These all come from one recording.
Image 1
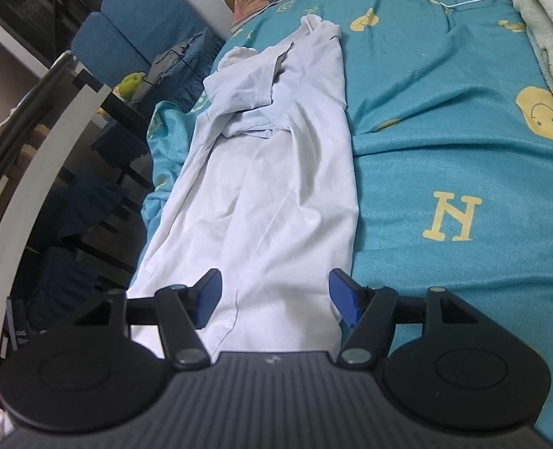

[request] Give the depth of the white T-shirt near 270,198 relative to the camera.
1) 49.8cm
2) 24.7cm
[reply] 2
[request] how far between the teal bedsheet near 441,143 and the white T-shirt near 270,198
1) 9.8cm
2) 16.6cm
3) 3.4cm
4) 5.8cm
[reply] 2
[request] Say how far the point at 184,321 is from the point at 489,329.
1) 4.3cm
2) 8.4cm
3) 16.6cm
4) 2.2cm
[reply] 2
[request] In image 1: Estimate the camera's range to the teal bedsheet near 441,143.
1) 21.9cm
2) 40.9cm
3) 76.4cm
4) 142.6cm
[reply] 1
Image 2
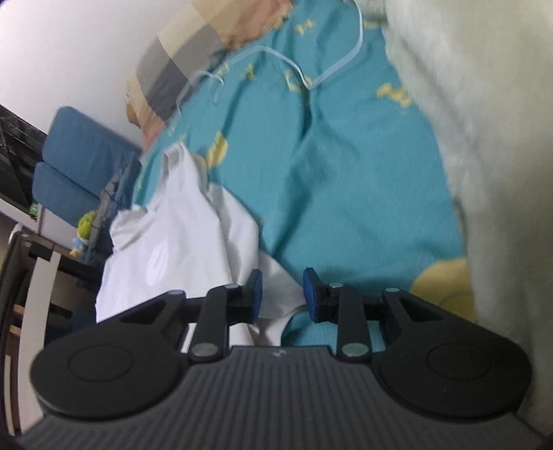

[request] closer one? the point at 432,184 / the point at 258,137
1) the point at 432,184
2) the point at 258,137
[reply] 1
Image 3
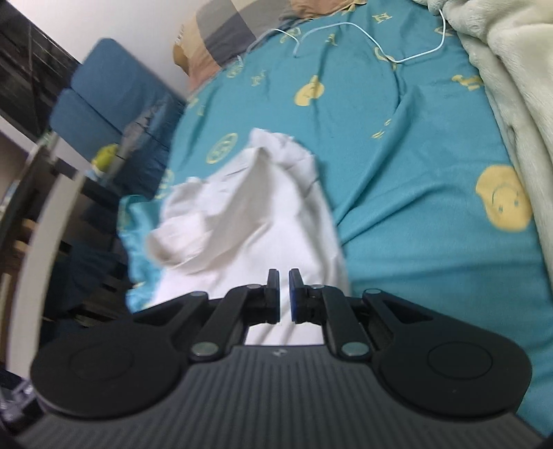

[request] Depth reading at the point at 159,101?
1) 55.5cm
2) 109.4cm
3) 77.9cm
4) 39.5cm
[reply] 2
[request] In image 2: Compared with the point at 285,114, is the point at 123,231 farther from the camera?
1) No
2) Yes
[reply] 2
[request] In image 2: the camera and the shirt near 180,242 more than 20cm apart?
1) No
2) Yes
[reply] 2
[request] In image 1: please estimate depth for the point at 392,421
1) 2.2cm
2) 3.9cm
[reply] 2
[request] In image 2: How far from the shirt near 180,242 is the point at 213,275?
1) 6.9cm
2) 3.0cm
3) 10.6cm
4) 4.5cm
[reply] 3
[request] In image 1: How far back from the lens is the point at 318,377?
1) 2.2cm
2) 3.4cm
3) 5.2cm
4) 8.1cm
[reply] 3
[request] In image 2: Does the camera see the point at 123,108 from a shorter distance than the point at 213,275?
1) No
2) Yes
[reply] 1
